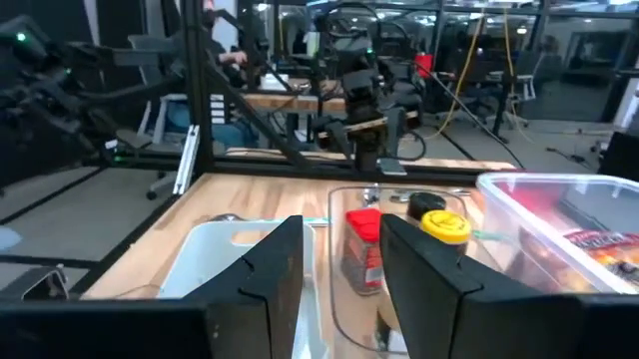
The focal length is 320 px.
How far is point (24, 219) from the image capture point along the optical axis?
87.43 inches

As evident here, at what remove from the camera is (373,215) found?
1.331ft

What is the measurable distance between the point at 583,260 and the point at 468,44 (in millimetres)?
4227

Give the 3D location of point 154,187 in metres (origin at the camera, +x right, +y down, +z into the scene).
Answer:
(-1.362, 0.070, 2.722)

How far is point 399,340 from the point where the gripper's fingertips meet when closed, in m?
0.17

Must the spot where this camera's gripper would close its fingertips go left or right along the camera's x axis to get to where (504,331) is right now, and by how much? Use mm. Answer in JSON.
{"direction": "right", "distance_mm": 19}

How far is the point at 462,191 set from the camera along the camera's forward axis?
69.2 centimetres

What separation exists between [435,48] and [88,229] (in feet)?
12.57

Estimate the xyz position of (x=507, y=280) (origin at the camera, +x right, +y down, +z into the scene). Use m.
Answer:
(0.039, 0.021, 0.066)

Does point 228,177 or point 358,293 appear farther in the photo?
point 228,177

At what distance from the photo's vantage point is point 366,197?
25.23 inches

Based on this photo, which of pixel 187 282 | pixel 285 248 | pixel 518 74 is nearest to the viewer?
pixel 285 248

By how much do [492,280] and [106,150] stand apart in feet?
2.83

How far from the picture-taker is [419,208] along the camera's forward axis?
0.39 meters

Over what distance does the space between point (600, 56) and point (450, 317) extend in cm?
541.5

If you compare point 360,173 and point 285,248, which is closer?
point 285,248

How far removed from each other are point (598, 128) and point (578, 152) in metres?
1.17

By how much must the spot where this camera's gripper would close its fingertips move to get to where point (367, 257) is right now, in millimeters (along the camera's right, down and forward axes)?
(46, 69, 259)

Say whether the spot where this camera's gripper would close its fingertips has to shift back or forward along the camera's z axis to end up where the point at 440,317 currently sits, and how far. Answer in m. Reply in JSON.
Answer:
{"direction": "back", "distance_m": 0.037}

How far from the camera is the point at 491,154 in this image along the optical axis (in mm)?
3339

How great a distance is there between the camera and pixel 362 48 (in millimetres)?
542

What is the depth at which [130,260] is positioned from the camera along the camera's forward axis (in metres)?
0.44

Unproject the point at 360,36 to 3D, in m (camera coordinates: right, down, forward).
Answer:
(0.076, -0.250, 0.569)

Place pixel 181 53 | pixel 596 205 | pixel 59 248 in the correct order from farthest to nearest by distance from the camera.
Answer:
pixel 59 248
pixel 181 53
pixel 596 205

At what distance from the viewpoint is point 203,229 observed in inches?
14.73

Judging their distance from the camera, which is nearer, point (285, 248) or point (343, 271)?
point (285, 248)

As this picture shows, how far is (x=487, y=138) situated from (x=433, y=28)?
1.43 m
